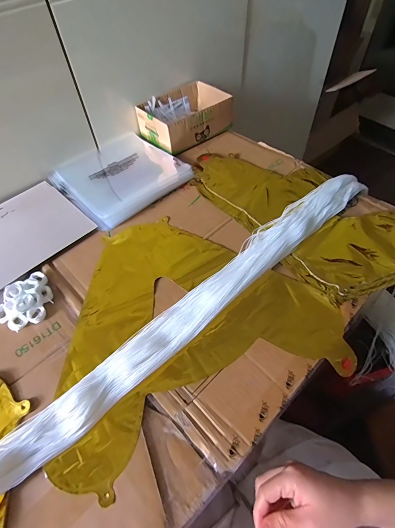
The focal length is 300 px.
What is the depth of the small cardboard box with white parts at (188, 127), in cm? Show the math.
Opposite edges: (140, 135), (232, 96)
Physical size ≈ 23.0 cm
Size in pixels = √((232 − 140)² + (135 − 96)²) = 100 px
Depth = focal length × physical size ÷ size in pixels = 300 × 23.0 ÷ 100 = 69.0 cm
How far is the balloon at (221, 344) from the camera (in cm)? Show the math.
Opposite edges: (43, 468), (339, 310)
Physical size ≈ 48.0 cm
Size in pixels = √((339 − 43)² + (468 − 310)²) = 336 px
Depth = focal length × physical size ÷ size in pixels = 300 × 48.0 ÷ 336 = 42.9 cm
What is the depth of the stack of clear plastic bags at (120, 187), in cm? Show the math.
Opposite edges: (48, 178), (193, 174)
Physical size ≈ 29.3 cm
Size in pixels = √((193 − 48)² + (178 − 174)²) = 145 px
Depth = focal length × physical size ÷ size in pixels = 300 × 29.3 ÷ 145 = 60.6 cm
